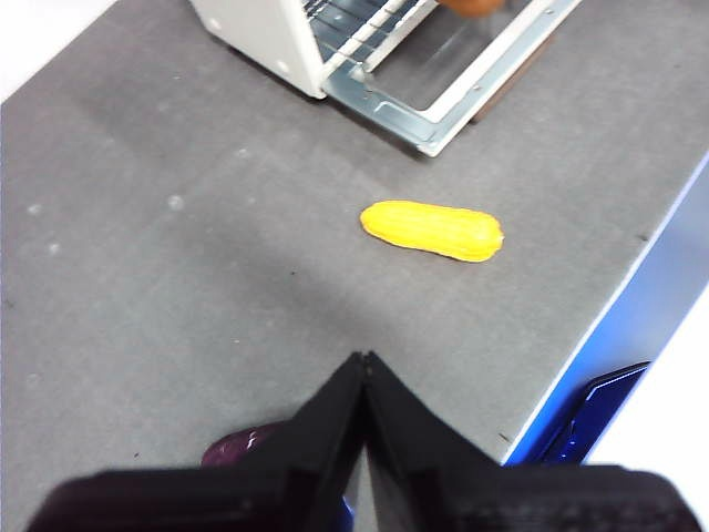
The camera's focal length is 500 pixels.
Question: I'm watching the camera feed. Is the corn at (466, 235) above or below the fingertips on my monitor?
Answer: above

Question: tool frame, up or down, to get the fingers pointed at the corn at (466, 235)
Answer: down

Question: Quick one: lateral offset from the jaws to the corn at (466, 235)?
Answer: 9.0 centimetres to the right

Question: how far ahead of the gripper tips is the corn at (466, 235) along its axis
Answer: 31.9 centimetres

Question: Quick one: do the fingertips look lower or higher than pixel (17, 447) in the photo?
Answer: higher

